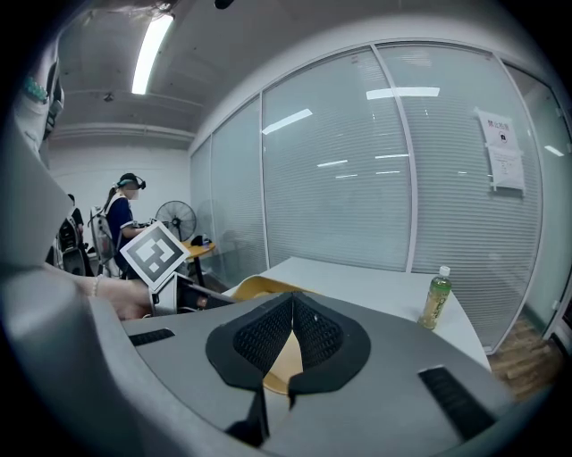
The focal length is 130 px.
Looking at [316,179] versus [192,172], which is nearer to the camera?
[316,179]

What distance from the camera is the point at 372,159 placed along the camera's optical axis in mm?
648

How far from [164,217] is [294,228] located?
7.641ft

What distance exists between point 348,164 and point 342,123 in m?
0.28

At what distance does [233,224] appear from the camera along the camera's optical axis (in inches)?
57.59

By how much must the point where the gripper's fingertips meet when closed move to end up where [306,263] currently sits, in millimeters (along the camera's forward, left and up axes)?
(778, -122, -191)

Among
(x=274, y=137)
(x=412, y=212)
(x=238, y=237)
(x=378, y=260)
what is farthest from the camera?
(x=238, y=237)

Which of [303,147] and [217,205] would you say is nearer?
[303,147]

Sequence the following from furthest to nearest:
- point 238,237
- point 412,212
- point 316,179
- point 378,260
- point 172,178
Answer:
point 172,178 > point 238,237 > point 316,179 > point 378,260 > point 412,212

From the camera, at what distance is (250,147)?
1166 millimetres

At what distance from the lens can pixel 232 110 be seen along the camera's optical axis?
126.4 cm

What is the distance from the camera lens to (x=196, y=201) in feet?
6.98

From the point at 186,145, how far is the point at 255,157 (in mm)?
2460

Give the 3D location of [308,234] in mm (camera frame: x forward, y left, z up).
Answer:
(947, -140, -49)

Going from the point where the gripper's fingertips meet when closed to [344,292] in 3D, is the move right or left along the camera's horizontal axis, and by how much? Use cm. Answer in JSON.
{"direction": "right", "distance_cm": 25.2}

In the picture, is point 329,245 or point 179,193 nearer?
point 329,245

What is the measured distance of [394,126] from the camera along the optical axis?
534 mm

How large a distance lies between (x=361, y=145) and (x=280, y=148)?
1.998ft

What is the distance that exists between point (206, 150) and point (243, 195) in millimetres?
1276

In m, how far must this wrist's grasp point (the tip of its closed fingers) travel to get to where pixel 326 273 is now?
0.69

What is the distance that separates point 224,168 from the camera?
1459mm

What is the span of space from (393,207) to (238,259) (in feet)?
5.09

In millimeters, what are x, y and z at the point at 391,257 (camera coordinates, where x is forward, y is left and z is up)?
(650, -585, -171)

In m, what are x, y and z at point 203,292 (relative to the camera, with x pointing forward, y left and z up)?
(0.145, 0.109, -0.083)

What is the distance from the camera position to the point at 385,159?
1.989 feet

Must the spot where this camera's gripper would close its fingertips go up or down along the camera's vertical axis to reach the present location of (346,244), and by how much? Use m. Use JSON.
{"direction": "down", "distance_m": 0.051}

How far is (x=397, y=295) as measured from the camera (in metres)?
0.44
